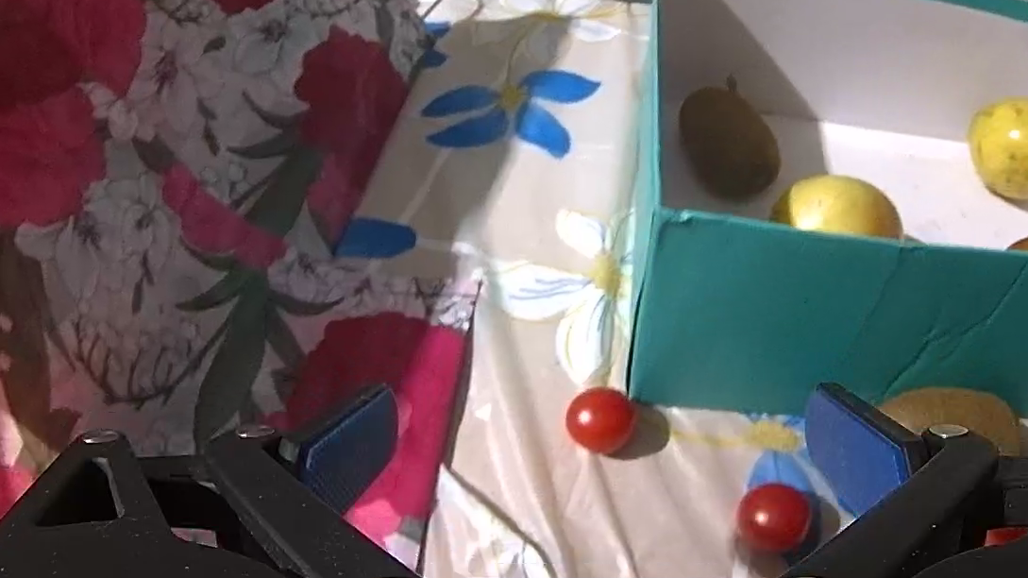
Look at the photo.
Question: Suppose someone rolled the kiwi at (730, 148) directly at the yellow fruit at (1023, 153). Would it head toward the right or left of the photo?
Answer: right

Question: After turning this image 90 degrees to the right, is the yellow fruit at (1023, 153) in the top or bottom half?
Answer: bottom

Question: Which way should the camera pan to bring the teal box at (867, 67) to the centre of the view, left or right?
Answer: right

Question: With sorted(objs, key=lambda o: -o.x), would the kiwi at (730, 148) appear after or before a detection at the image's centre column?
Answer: before

